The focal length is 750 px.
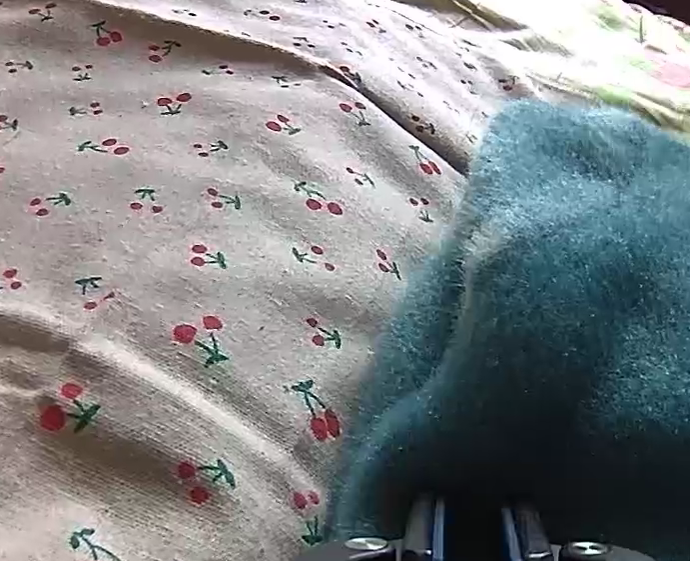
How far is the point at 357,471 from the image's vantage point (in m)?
0.15

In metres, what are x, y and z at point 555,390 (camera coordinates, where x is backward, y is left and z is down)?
(-0.143, -0.042, 0.022)

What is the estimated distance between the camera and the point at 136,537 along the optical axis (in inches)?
5.63

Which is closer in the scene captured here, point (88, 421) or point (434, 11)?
point (88, 421)

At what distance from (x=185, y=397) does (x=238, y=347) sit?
0.087ft

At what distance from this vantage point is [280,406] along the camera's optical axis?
0.593ft

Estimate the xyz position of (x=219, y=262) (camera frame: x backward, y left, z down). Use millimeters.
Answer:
(-217, 37, -5)

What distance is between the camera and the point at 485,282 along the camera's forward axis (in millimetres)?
163

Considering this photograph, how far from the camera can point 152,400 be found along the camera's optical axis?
16.6 cm

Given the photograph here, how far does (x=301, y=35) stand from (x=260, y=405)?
23.4 cm

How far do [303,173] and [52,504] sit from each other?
156mm

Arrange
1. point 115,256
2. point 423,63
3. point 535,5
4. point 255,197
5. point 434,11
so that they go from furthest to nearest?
point 535,5 → point 434,11 → point 423,63 → point 255,197 → point 115,256

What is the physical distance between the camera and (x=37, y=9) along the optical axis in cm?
31.8

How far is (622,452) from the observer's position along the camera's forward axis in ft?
0.45

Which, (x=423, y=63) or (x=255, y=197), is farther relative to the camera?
(x=423, y=63)

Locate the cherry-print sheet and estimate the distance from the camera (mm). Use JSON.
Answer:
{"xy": [35, 205], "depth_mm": 225}

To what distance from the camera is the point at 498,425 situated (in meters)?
0.14
